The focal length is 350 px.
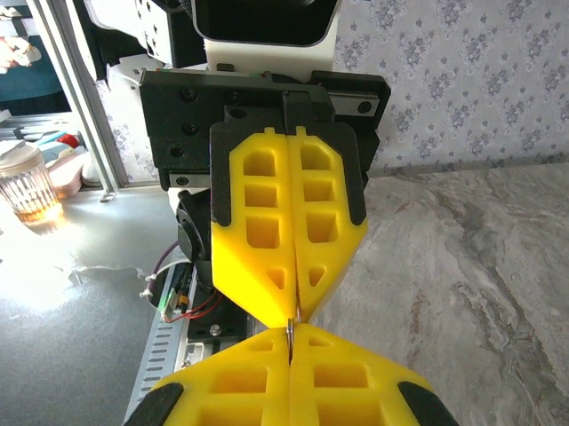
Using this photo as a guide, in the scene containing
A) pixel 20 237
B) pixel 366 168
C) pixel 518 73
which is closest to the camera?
pixel 366 168

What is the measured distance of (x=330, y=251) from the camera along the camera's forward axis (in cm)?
10.7

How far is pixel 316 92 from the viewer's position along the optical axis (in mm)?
131

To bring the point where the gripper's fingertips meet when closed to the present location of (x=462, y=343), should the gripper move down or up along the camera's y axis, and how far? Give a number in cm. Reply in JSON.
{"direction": "down", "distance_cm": 11.1}

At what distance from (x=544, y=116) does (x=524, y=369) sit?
59.2 cm

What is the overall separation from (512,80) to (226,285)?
0.78 metres

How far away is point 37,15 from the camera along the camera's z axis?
535mm

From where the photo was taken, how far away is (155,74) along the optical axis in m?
0.12

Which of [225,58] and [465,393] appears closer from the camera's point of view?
[225,58]

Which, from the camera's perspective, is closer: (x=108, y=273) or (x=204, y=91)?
(x=204, y=91)

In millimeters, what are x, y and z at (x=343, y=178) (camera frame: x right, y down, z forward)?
(19, -12, 117)

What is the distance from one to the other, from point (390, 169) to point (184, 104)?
0.69m

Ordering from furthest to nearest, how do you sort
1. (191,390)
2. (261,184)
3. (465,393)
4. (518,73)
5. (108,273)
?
(518,73), (108,273), (465,393), (261,184), (191,390)

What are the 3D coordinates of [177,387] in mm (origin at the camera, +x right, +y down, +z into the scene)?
(-20, 32, 63)

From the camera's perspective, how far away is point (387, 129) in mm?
711

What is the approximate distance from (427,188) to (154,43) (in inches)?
21.85

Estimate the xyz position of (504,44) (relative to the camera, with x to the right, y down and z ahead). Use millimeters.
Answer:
(403, -311, 633)

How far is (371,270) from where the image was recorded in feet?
1.61

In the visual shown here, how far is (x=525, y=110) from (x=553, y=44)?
123mm

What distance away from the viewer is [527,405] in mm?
331

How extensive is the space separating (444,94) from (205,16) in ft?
2.23

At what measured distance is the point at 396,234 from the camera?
0.55 metres

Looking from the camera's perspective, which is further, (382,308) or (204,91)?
(382,308)

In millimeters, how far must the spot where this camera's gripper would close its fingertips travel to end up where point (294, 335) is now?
10

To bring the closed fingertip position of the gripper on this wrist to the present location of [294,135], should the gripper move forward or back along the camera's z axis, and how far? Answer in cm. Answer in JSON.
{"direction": "forward", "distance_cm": 2.8}

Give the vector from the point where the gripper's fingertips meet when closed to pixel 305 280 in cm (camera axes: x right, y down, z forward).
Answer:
(0.5, -1.6, 0.9)

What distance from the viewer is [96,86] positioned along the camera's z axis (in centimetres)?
62.8
